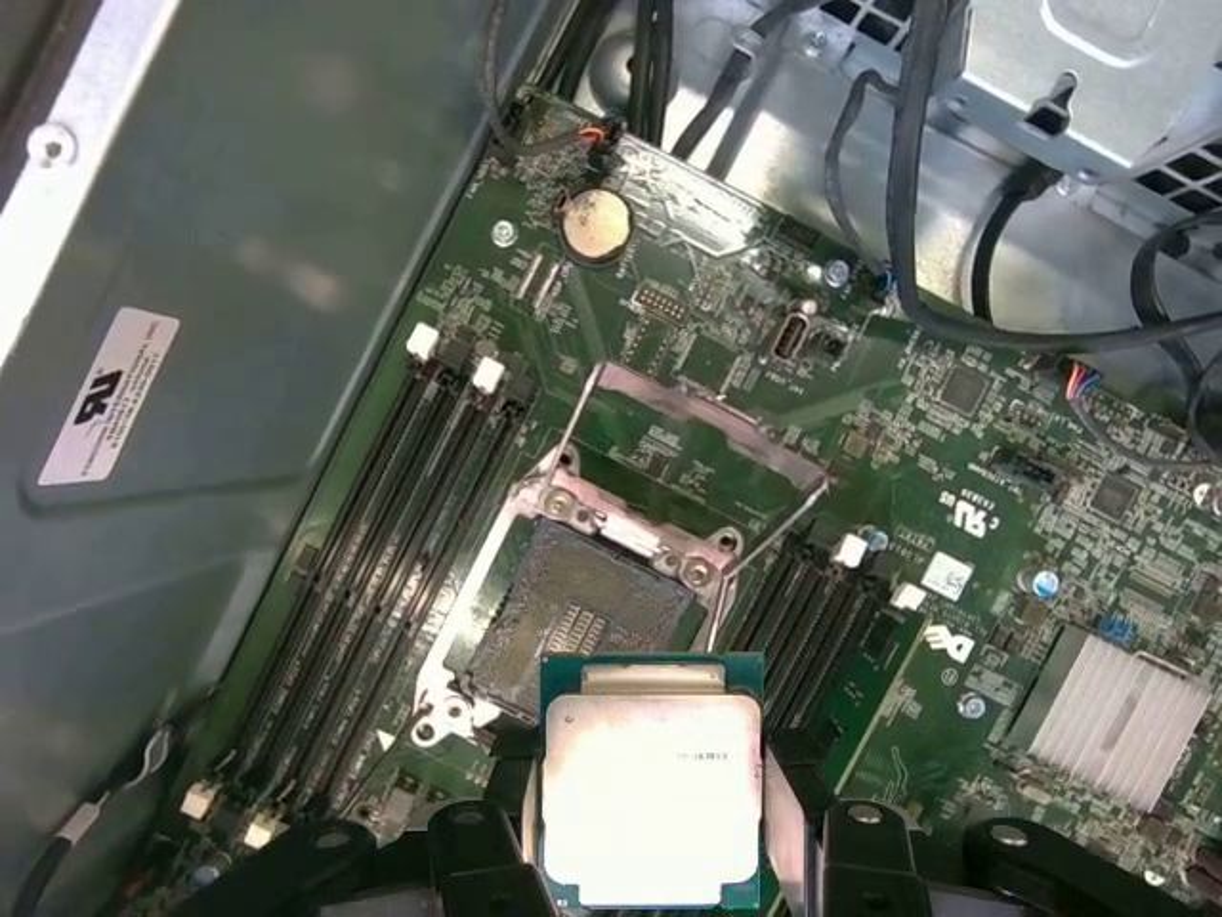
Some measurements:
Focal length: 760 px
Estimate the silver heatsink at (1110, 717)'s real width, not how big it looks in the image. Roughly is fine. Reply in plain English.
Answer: Somewhere near 0.05m.
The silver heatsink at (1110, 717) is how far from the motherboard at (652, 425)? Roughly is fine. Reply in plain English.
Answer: About 0.17m.
